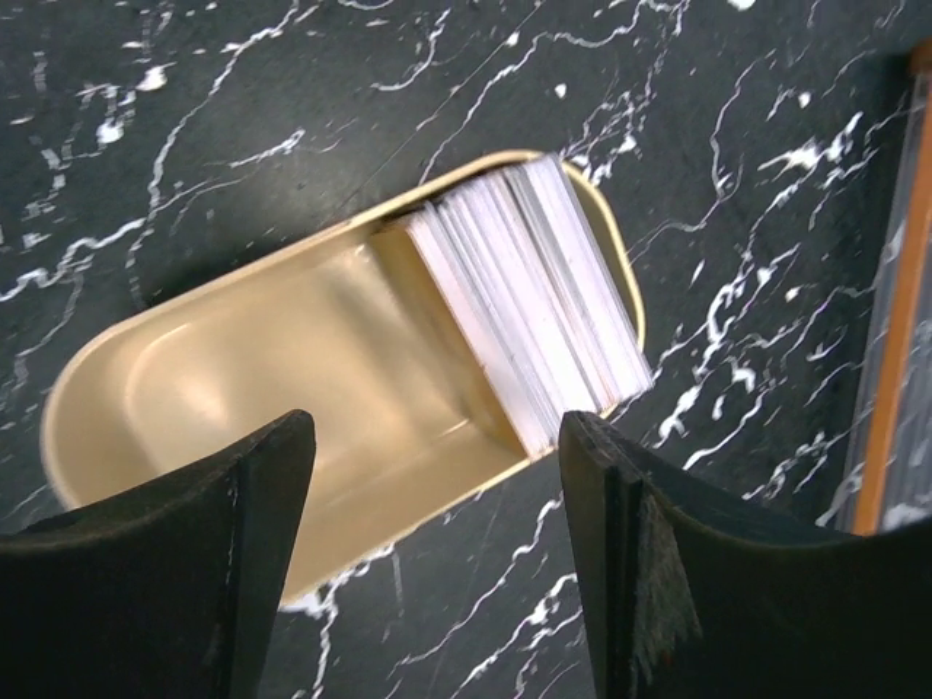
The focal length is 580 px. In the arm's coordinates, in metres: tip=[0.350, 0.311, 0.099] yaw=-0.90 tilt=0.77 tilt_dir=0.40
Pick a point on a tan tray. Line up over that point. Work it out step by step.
Tan tray: at (315, 328)
Spot straight below the gripper: (389, 370)
Error right in the image ≈ -0.028 m
Error up in the image ≈ 0.017 m
Image right, in the arm's axes = (cos(yaw), sin(yaw)) = (cos(-0.90), sin(-0.90)) = (0.622, -0.783)
Image up, in the arm's axes = (-sin(yaw), cos(yaw)) = (0.783, 0.622)
Move = error right × image right + error up × image up = -0.028 × (0.622, -0.783) + 0.017 × (0.783, 0.622) = (-0.004, 0.032) m
Target = tip + move = (0.350, 0.311) + (-0.004, 0.032) = (0.346, 0.343) m
Length of the move = √((-0.004)² + 0.032²) = 0.032 m
Lined up before moving (within 0.02 m)? 0.032 ≥ 0.02, so no
